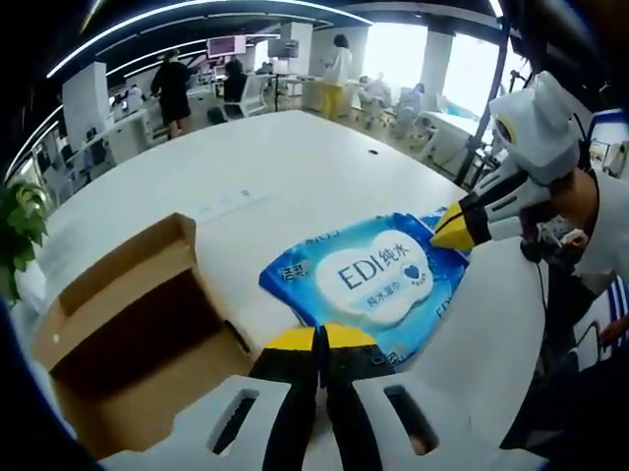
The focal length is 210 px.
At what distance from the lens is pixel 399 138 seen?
2972 mm

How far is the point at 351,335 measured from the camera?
0.09m

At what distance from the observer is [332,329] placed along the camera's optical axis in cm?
10.3

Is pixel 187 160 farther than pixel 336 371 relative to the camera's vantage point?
Yes

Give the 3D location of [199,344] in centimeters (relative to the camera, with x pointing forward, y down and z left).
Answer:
(17.4, 12.2, 13.5)

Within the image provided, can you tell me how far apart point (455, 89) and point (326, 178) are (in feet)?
14.24

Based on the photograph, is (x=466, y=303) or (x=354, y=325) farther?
(x=466, y=303)

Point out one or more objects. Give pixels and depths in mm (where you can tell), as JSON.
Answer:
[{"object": "blue wet-wipe pack", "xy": [369, 279], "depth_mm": 148}, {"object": "open cardboard shoe box", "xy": [128, 325]}, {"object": "white table", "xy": [295, 168], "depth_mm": 447}]

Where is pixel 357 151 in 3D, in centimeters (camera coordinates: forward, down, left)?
(54.5, -23.1, -9.9)

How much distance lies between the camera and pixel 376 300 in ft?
0.45

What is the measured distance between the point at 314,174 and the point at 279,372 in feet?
1.35

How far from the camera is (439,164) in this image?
92.63 inches

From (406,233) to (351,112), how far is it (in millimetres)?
4155

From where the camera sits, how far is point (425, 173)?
1.643ft

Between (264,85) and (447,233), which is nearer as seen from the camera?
(447,233)

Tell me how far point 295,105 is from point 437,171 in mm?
3134

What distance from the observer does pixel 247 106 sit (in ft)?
6.65

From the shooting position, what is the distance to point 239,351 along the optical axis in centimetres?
17.8
